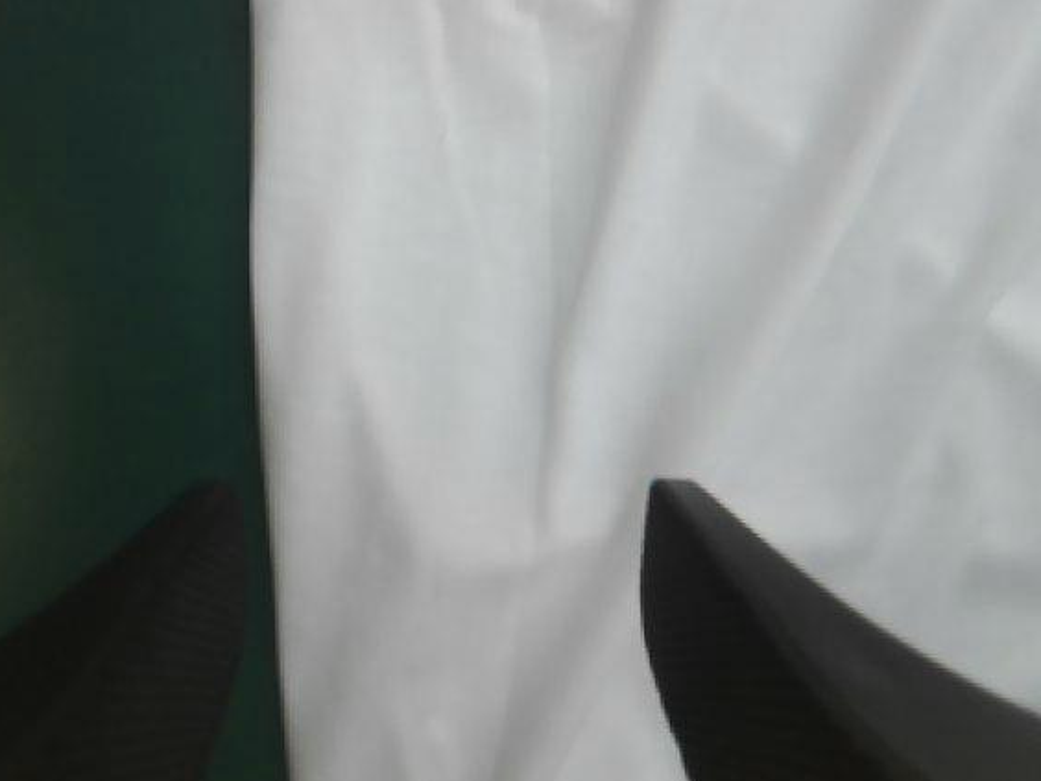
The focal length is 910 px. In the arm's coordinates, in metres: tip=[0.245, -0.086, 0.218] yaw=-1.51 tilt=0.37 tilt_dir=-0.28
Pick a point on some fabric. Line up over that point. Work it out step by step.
Fabric: pixel (637, 194)
Spot straight below the gripper: (389, 419)
Gap right in the picture: about 0.075 m
Gap up in the picture: about 0.060 m
Picture right, in the arm's axes = (cos(yaw), sin(yaw)) = (cos(-1.51), sin(-1.51)) = (0.061, -0.998)
Picture up, in the arm's axes = (-sin(yaw), cos(yaw)) = (0.998, 0.061)
Move = gap right * picture right + gap up * picture up = 0.075 * (0.061, -0.998) + 0.060 * (0.998, 0.061) = (0.064, -0.071) m
Goal = tip + move = (0.245, -0.086) + (0.064, -0.071) = (0.309, -0.157) m
Distance to move = sqrt(0.064^2 + (-0.071)^2) = 0.096 m
Lined up before the move (within 0.02 m)? 0.096 >= 0.02, so no
